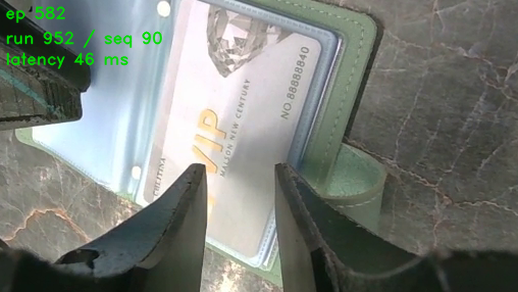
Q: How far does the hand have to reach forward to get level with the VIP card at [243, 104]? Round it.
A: Looks like 2 centimetres.
